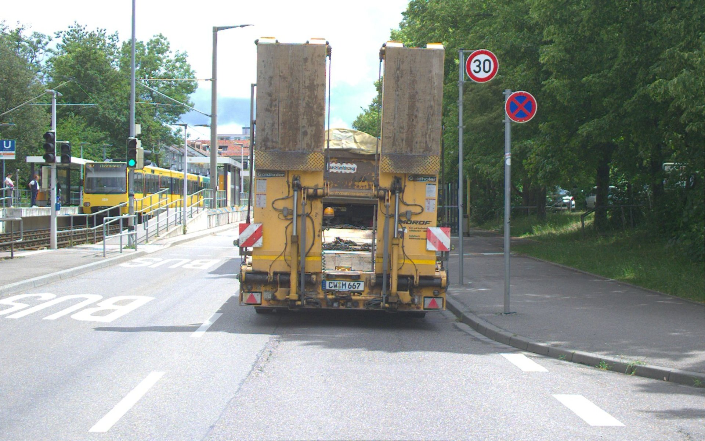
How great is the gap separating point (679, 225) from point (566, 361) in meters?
21.3

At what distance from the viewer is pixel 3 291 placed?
18.1 m

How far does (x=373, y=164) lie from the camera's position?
25.5 meters

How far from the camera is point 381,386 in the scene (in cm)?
1081

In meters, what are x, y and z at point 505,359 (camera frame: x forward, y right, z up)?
(13.09, 1.61, -1.48)

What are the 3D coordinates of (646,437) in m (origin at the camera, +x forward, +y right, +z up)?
(8.62, 2.03, -1.50)

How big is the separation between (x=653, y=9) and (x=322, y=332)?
27.6 feet

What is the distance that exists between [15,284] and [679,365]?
36.8 ft

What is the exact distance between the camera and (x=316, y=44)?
14183 millimetres

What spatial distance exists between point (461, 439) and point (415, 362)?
13.7ft

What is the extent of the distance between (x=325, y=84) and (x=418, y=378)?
412cm

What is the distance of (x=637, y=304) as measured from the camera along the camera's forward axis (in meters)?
18.8

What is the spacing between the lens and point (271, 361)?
12.4 m

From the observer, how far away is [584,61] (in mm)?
19022

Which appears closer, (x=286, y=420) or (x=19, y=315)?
(x=286, y=420)

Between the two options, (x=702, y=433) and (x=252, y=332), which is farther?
(x=252, y=332)

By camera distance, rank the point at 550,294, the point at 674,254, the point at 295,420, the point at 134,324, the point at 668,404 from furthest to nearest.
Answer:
the point at 674,254
the point at 550,294
the point at 134,324
the point at 668,404
the point at 295,420

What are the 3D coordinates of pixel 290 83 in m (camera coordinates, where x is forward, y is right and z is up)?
(14.17, -0.67, 1.48)

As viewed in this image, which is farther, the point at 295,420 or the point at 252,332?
the point at 252,332

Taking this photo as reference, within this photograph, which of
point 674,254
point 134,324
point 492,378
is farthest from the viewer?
point 674,254

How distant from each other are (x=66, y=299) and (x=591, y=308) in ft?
25.2

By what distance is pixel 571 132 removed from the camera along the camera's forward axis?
96.1 ft

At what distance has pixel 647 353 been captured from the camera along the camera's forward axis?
12840mm
